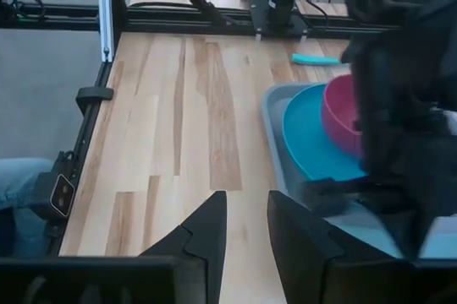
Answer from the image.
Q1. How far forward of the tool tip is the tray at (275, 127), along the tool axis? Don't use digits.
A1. Thirty-six centimetres.

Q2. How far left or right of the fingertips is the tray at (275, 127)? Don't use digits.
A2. Right by eight centimetres.

